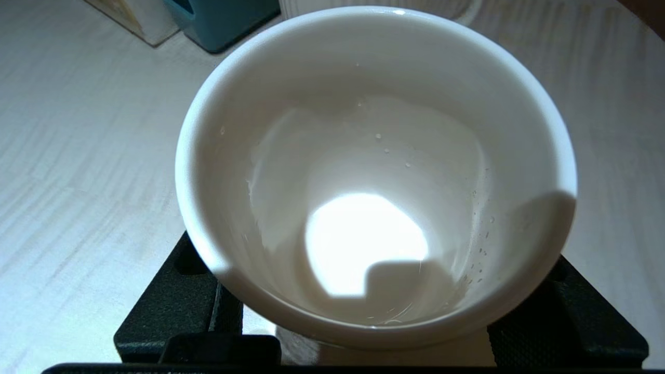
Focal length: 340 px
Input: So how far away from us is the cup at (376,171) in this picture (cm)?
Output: It's roughly 12.9 cm from the lens.
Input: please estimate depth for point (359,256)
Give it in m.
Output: 0.141 m, roughly.
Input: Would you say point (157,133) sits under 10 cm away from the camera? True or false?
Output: false
